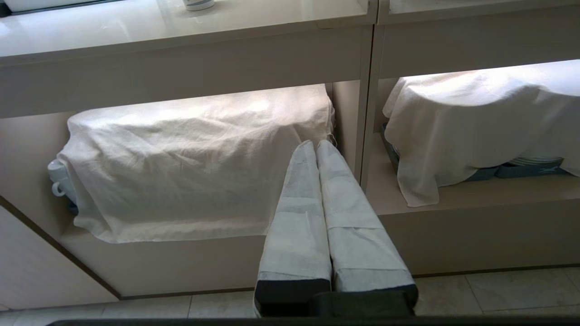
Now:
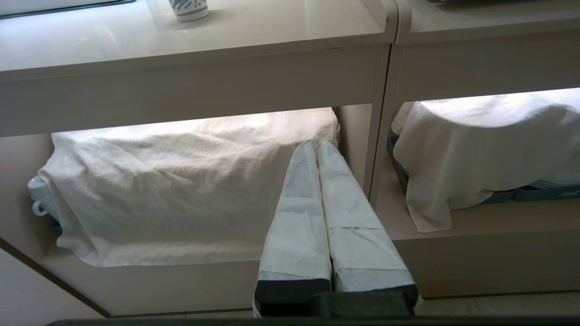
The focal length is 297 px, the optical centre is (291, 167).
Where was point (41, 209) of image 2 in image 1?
[59, 190]
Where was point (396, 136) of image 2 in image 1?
[387, 119]
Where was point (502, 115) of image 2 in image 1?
[482, 96]
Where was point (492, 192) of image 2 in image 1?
[476, 169]
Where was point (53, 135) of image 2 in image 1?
[69, 122]
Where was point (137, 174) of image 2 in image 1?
[148, 156]
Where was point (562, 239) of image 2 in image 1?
[541, 212]
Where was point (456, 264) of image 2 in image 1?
[445, 239]
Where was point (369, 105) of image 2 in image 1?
[358, 82]
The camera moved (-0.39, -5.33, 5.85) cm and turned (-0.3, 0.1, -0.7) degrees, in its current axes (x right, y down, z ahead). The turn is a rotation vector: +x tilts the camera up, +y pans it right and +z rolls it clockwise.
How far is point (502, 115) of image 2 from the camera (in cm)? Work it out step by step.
In image 1: (482, 96)
Lens distortion: small
Corrected for the turn = (482, 96) rotated by (0.3, -0.1, 0.7) degrees = (482, 97)
Parallax in x = 482 - 502 = -20 px
Pixels from centre = 482 - 291 = 191 px
Depth = (focal length × move right - pixels from centre × move ahead) / parallax = (297 × (-0.39) - 191 × 5.85) / (-20) = (-115.83 - 1117.35) / (-20) = -1233.18 / (-20) = 61.7 cm
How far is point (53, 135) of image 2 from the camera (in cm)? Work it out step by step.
In image 1: (69, 122)
Lens distortion: small
Corrected for the turn = (69, 122) rotated by (0.3, -0.1, 0.7) degrees = (69, 118)
Parallax in y = 118 - 135 = -17 px
Pixels from centre = 118 - 167 = -49 px
Depth = (focal length × move down - pixels from centre × move ahead) / parallax = (297 × (-5.33) - (-49) × 5.85) / (-17) = (-1583.01 - (-286.65)) / (-17) = -1296.36 / (-17) = 76.3 cm
